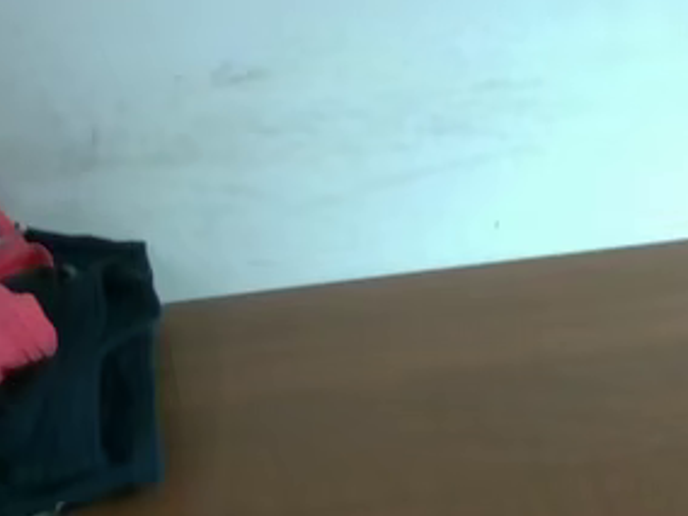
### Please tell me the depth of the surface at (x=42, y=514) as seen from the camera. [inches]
Around 15.8in

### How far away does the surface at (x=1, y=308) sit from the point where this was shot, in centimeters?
Around 42.0cm

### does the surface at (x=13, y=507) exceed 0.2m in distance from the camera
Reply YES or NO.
YES

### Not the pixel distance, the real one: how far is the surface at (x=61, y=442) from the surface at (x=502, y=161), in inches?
Around 14.8in

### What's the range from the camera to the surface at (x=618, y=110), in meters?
Around 0.596m

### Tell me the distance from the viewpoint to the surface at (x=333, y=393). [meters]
Around 0.498m

